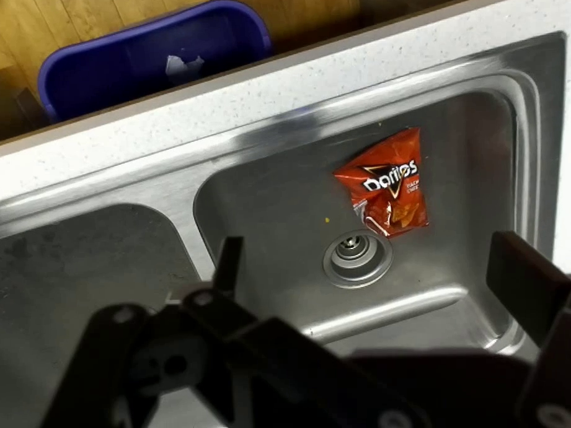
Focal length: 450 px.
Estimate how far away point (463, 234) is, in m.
0.696
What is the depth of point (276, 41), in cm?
122.7
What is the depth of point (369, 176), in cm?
58.3
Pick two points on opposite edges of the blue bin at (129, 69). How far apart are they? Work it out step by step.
Real size ≈ 38.2 cm
Edge pixels: (37, 92), (263, 21)
Size in the image = √((263 − 37)² + (92 − 21)²) = 237 px
